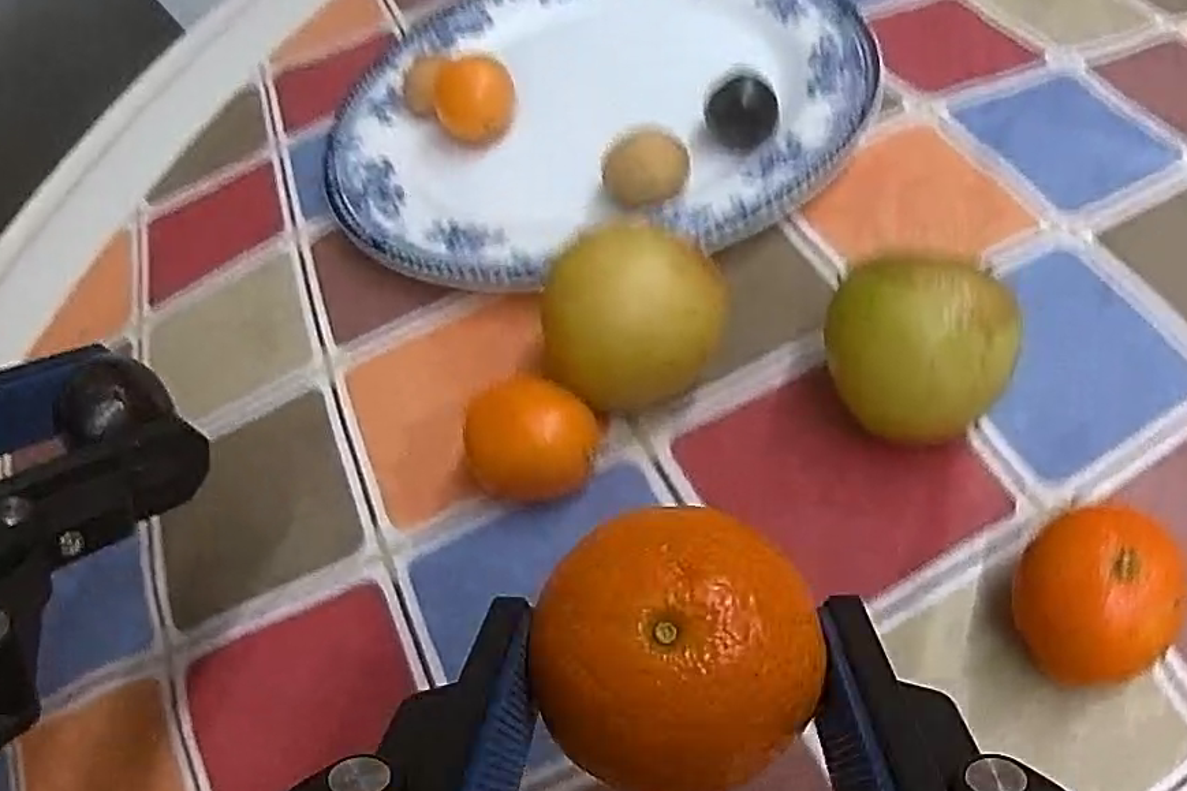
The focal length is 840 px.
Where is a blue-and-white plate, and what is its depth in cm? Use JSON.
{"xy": [612, 43], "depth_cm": 33.8}
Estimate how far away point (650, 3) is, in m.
0.35
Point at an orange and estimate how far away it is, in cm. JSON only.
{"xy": [674, 671], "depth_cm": 9.4}
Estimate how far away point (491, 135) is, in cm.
30.5
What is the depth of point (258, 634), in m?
0.20
